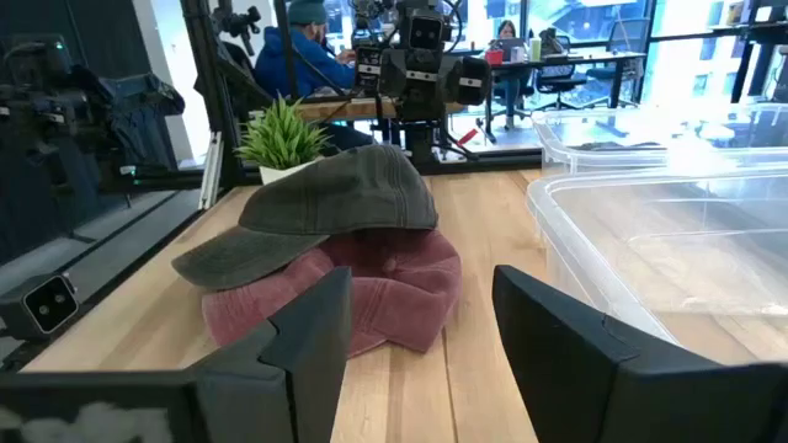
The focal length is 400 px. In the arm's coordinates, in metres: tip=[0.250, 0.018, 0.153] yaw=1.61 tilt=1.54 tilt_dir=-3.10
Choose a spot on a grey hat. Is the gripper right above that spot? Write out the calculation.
Grey hat: at (360, 191)
Going straight down, the gripper lands: below the picture
Offset right in the picture ~ -0.048 m
Offset up in the picture ~ 0.264 m
Picture right, in the arm's axes = (cos(yaw), sin(yaw)) = (cos(1.61), sin(1.61)) = (-0.039, 0.999)
Picture up, in the arm's axes = (-sin(yaw), cos(yaw)) = (-0.999, -0.039)
Move = offset right * picture right + offset up * picture up = -0.048 * (-0.039, 0.999) + 0.264 * (-0.999, -0.039) = (-0.262, -0.058) m
Target = tip + move = (0.250, 0.018) + (-0.262, -0.058) = (-0.012, -0.040) m
Distance to move = sqrt((-0.262)**2 + (-0.058)**2) = 0.268 m
Lined up (within 0.02 m)? 0.268 >= 0.02, so no
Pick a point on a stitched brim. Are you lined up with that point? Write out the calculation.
Stitched brim: at (244, 254)
Going straight down, the gripper lands: below the picture
Offset right in the picture ~ -0.163 m
Offset up in the picture ~ 0.246 m
Picture right, in the arm's axes = (cos(yaw), sin(yaw)) = (cos(1.61), sin(1.61)) = (-0.039, 0.999)
Picture up, in the arm's axes = (-sin(yaw), cos(yaw)) = (-0.999, -0.039)
Move = offset right * picture right + offset up * picture up = -0.163 * (-0.039, 0.999) + 0.246 * (-0.999, -0.039) = (-0.239, -0.172) m
Target = tip + move = (0.250, 0.018) + (-0.239, -0.172) = (0.011, -0.154) m
Distance to move = sqrt((-0.239)**2 + (-0.172)**2) = 0.294 m
Lined up (within 0.02 m)? 0.294 >= 0.02, so no
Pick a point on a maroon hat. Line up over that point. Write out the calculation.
Maroon hat: at (403, 260)
Going straight down, the gripper lands: below the picture
Offset right in the picture ~ -0.015 m
Offset up in the picture ~ 0.254 m
Picture right, in the arm's axes = (cos(yaw), sin(yaw)) = (cos(1.61), sin(1.61)) = (-0.039, 0.999)
Picture up, in the arm's axes = (-sin(yaw), cos(yaw)) = (-0.999, -0.039)
Move = offset right * picture right + offset up * picture up = -0.015 * (-0.039, 0.999) + 0.254 * (-0.999, -0.039) = (-0.253, -0.025) m
Target = tip + move = (0.250, 0.018) + (-0.253, -0.025) = (-0.003, -0.007) m
Distance to move = sqrt((-0.253)**2 + (-0.025)**2) = 0.254 m
Lined up already (within 0.02 m)? 0.254 >= 0.02, so no
